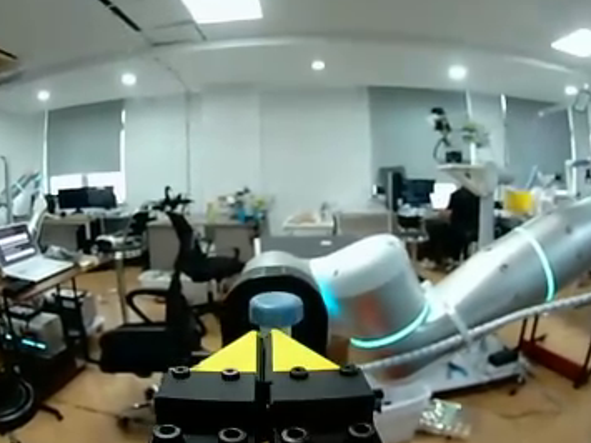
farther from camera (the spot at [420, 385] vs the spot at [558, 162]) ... spot at [558, 162]
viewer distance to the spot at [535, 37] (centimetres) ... 267
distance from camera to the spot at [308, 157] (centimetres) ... 492
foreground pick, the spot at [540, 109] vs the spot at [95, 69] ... spot at [95, 69]
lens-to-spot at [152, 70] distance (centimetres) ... 359
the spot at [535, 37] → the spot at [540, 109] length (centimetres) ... 273
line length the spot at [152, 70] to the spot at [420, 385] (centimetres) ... 398
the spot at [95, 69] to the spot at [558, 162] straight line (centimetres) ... 705
